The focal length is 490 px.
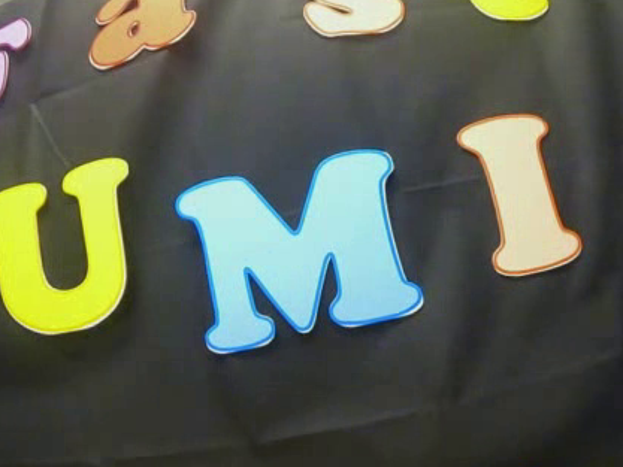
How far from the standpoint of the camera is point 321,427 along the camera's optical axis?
2.307 ft

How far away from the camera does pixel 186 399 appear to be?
0.73 meters

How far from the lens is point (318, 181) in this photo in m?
0.78

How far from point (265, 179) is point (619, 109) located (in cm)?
68.1

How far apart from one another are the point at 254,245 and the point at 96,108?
0.45 m

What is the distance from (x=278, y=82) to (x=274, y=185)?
0.22m

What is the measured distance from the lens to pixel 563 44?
0.81 meters

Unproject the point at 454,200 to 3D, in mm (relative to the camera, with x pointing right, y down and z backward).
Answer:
(232, -64, -762)

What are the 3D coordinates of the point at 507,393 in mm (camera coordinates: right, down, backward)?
(306, 284, -678)

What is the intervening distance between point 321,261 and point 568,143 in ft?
1.64

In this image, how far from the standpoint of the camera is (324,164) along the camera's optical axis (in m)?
0.79

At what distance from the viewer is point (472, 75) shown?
0.81 metres

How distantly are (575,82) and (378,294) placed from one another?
60.1 cm

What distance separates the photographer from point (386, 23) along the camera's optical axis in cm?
85.8

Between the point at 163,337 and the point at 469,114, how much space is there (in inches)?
26.56

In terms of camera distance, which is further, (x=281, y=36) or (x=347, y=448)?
(x=281, y=36)

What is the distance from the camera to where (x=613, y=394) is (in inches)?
25.77

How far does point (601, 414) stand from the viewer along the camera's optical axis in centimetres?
65.0

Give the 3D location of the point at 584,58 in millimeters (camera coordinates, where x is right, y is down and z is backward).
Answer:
(525, -418, -798)
